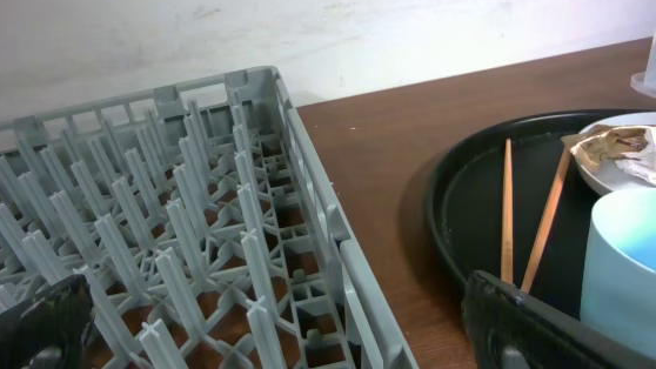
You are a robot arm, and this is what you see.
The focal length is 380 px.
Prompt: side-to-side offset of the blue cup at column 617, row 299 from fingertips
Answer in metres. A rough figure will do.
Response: Right by 0.17 m

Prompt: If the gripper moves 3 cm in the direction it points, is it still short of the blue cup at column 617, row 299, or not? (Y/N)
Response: Y

